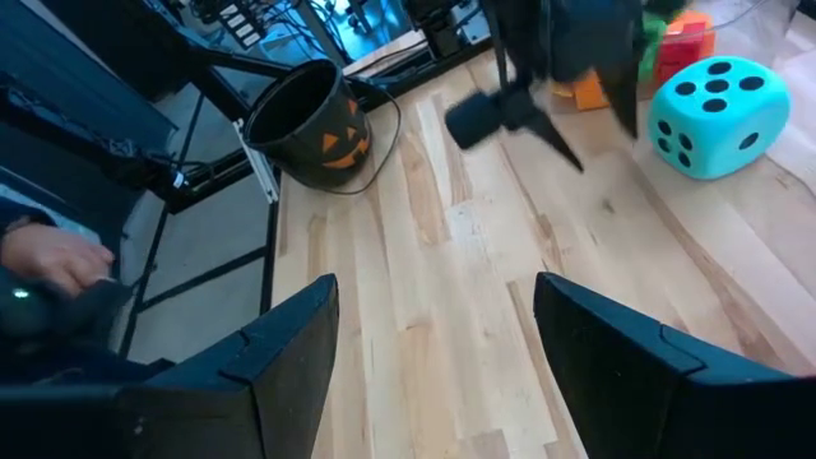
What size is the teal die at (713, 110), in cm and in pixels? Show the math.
True size ≈ 10.3 cm
Edge pixels: (677, 74), (758, 155)
Apparent size = √((758 − 677)² + (155 − 74)²) = 115 px
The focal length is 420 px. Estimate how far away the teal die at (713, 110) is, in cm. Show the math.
Distance from the camera = focal length × true size ÷ apparent size = 420 × 10.3 ÷ 115 = 37.6 cm
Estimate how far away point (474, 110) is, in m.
0.293
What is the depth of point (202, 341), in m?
1.915
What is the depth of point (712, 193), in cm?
39.4
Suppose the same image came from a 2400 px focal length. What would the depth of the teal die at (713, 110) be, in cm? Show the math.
Distance from the camera = focal length × true size ÷ apparent size = 2400 × 10.3 ÷ 115 = 215.0 cm
